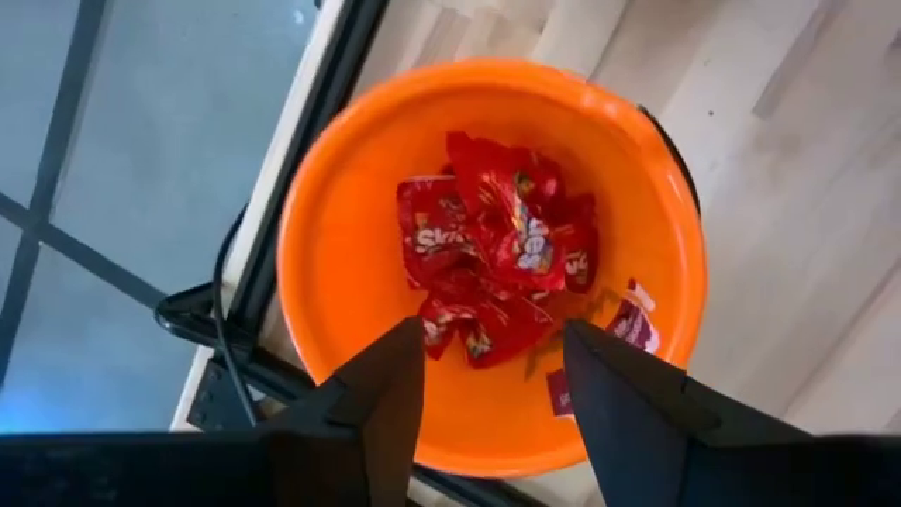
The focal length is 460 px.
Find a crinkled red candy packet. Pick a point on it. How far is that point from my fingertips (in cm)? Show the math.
Where the fingertips would meet: at (497, 338), depth ≈ 11.0 cm
Crinkled red candy packet: at (499, 234), depth ≈ 22.3 cm
Ahead = object depth - fingertip depth = 22.3 - 11.0 = 11.3 cm
Right of the fingertips ≈ 1.1 cm
Down from the fingertips ≈ -3.1 cm
Distance = sqrt(ahead^2 + right^2 + down^2) = sqrt(11.3^2 + 1.1^2 + (-3.1)^2) = 11.8 cm
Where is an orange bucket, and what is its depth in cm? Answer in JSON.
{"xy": [493, 434], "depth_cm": 20.6}
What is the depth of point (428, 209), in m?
0.256
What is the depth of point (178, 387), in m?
1.412
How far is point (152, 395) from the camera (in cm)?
144.3
